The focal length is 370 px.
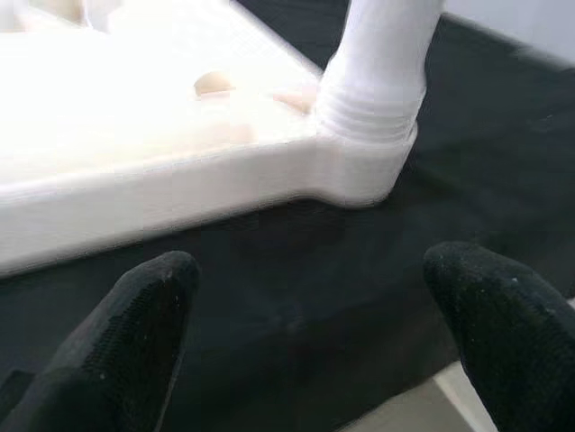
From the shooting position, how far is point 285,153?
165 millimetres

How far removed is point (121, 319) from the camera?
6.6 centimetres

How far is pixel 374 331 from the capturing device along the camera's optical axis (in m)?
0.17

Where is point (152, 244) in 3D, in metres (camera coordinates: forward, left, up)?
(0.164, 0.061, -0.013)

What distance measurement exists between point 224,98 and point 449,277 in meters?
0.16

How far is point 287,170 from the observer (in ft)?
0.57

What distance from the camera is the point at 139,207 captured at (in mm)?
152

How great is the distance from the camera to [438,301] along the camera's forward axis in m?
0.09

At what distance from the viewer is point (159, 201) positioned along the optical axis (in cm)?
15.4

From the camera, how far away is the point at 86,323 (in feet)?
0.22

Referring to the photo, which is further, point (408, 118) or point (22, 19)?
point (22, 19)

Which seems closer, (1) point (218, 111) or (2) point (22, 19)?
(1) point (218, 111)

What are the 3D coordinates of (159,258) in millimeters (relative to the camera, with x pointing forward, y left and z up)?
(91, 32, -11)

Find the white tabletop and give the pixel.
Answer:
(134, 116)

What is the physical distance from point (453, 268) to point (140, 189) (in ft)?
0.38

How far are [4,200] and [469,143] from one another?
26.8cm

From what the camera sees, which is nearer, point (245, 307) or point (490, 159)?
point (245, 307)

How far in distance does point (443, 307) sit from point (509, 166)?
201 millimetres
